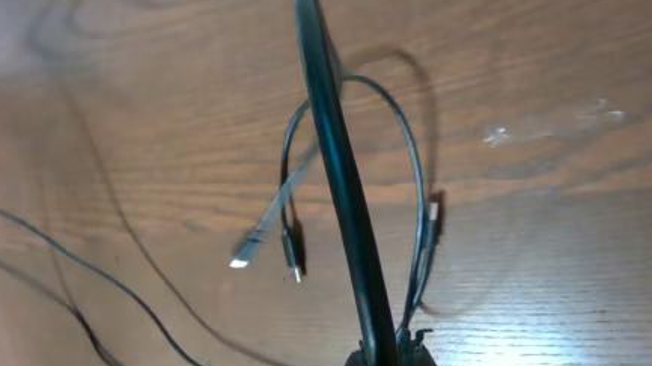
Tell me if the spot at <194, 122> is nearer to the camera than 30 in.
Yep
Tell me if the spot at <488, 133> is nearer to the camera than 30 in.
Yep
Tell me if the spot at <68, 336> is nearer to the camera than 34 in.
Yep
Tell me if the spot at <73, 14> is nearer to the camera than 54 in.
Yep
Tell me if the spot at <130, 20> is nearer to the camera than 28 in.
Yep
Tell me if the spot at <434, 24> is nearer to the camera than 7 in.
Nope
